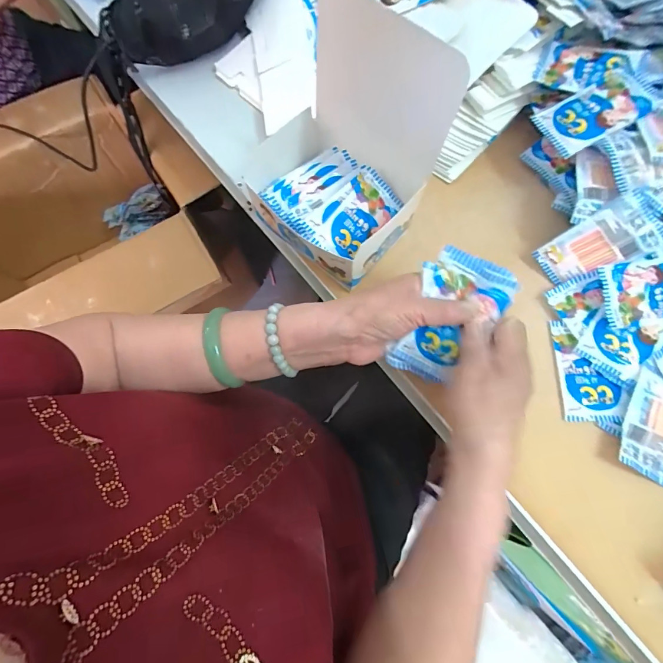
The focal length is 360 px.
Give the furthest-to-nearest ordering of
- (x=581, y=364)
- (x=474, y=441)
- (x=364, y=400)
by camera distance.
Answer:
(x=364, y=400) > (x=581, y=364) > (x=474, y=441)

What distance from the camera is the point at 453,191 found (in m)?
0.424

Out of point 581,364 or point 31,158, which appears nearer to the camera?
point 581,364

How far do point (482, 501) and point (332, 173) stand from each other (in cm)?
34.0

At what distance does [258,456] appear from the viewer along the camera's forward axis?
0.330 m

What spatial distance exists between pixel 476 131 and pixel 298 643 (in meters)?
0.499

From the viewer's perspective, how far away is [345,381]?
60.3 cm

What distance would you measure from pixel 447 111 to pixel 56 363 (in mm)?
352

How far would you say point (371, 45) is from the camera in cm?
27.9

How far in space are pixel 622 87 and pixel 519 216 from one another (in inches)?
6.04

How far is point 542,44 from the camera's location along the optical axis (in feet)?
1.310

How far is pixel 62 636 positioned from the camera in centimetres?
15.0

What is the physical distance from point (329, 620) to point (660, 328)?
0.400 m

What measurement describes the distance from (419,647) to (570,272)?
14.49 inches

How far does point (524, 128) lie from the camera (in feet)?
1.462

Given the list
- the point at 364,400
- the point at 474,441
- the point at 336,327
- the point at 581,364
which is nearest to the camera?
the point at 474,441

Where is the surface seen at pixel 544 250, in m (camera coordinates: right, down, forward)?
(0.231, -0.087, 0.381)

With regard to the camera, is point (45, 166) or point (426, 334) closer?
point (426, 334)

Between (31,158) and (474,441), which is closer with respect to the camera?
(474,441)

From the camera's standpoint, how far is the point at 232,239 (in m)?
1.203

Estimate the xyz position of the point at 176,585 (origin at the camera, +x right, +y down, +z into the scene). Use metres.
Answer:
(-0.085, 0.139, 0.198)

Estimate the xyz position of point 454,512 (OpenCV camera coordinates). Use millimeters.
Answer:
(85, 124, 245)

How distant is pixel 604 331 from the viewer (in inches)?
14.12
